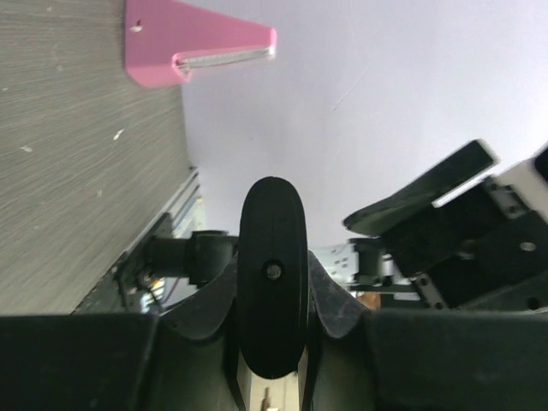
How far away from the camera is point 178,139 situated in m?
0.725

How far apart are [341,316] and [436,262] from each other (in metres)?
0.203

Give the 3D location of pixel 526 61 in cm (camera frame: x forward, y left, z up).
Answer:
(69.9, -48.7, 27.8)

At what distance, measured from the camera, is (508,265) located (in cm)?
23.5

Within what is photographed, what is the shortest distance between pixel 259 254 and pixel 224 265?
40mm

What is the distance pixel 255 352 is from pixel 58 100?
14.88 inches

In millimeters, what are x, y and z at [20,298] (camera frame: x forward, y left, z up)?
(320, 219, -80)

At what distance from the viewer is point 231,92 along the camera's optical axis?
75.8cm

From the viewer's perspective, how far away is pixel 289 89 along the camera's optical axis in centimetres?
74.9

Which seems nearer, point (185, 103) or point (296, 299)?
point (296, 299)

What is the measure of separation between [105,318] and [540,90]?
90.4cm

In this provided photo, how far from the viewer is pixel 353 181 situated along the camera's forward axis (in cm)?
81.9

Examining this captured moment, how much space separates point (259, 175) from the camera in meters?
0.831

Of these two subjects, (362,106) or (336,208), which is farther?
(336,208)

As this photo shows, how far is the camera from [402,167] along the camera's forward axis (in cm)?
79.9

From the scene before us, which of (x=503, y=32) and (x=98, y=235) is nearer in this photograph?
(x=98, y=235)

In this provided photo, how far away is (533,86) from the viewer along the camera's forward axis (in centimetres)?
71.7

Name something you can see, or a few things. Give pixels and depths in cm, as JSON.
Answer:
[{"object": "remote", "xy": [272, 274], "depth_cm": 8.1}]
